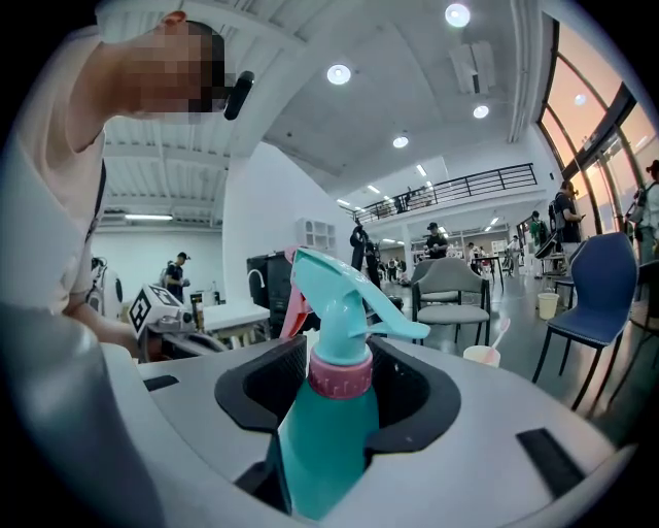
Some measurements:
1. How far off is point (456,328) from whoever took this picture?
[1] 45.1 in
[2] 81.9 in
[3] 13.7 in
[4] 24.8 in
1
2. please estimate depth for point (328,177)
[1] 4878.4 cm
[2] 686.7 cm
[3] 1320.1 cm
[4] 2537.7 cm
2
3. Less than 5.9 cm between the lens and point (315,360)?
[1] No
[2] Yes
1
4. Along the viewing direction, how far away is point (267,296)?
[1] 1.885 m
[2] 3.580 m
1
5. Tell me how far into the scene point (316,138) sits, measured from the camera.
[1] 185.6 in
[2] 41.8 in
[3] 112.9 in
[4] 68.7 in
1
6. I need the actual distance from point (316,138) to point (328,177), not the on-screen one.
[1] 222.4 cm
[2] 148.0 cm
1
